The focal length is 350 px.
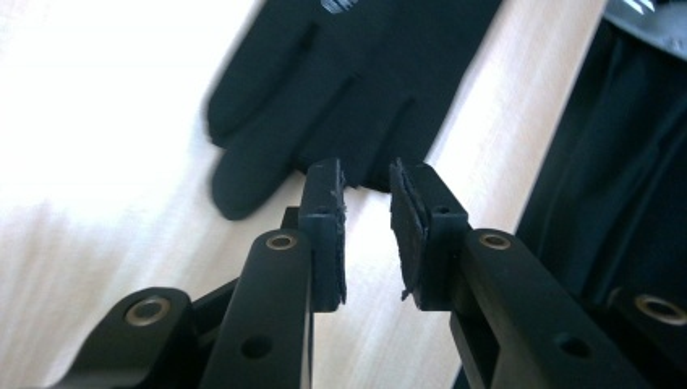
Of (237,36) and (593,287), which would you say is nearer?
(237,36)

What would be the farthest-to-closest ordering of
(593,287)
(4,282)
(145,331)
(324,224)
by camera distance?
(593,287), (4,282), (324,224), (145,331)

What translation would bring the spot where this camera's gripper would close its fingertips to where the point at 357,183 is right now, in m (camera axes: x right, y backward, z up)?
(-0.003, -0.055, 0.007)

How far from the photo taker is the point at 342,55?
6.43 inches

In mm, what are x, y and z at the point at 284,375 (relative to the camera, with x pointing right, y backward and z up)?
(-8, -47, -24)

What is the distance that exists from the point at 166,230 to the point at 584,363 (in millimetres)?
161

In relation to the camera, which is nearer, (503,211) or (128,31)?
(128,31)

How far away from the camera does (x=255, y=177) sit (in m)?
0.16

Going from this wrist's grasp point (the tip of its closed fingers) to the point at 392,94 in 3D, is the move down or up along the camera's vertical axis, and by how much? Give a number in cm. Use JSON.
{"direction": "up", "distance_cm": 5.0}

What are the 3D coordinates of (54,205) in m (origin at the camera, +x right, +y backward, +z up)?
(-0.127, -0.153, -0.004)

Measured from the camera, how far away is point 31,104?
154 mm

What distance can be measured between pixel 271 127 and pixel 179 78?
0.171 feet

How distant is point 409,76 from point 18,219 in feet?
0.61

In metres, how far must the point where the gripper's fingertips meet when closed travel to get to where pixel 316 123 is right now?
0.06

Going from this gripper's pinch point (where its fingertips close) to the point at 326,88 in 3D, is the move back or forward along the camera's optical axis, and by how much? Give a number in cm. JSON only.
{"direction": "forward", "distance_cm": 5.0}

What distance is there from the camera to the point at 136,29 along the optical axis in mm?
163

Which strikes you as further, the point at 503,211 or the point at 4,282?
the point at 503,211

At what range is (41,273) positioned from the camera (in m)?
0.15

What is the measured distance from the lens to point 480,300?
68 mm

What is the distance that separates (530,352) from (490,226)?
0.15 meters

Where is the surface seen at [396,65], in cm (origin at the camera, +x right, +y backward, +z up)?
(2.5, -17.1, 6.3)

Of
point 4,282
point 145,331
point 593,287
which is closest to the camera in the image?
point 145,331

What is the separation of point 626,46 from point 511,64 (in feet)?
0.38

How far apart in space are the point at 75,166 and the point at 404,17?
0.17 m

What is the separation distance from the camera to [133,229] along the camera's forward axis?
15.8 cm

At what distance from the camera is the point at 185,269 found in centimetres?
16.2

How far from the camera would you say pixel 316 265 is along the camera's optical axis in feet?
0.28
